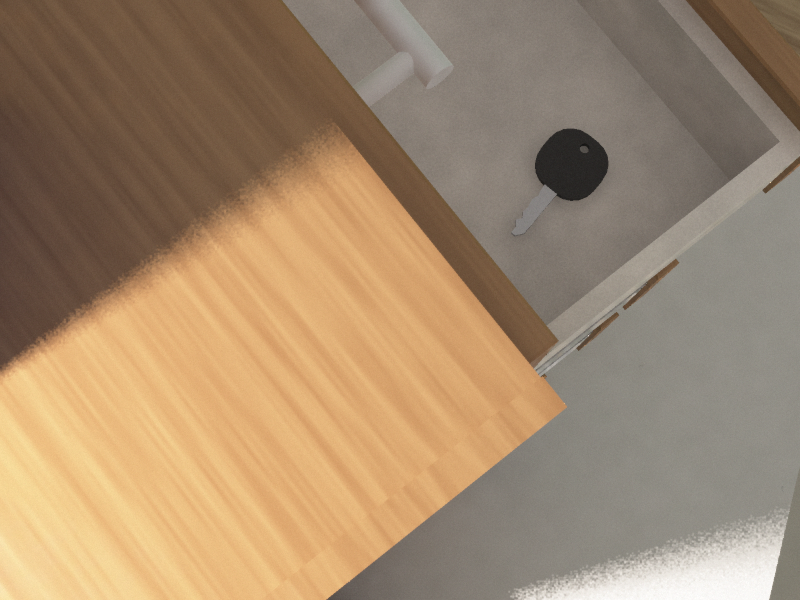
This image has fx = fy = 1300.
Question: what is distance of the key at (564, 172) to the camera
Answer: 52.3cm

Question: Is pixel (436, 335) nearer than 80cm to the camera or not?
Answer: yep

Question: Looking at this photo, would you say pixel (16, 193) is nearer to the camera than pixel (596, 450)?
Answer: yep

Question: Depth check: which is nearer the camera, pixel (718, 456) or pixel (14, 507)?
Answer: pixel (14, 507)

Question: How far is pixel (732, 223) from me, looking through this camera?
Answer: 82.0cm

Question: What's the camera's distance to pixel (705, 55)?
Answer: 46.9cm

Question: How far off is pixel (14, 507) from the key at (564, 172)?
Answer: 27.7cm

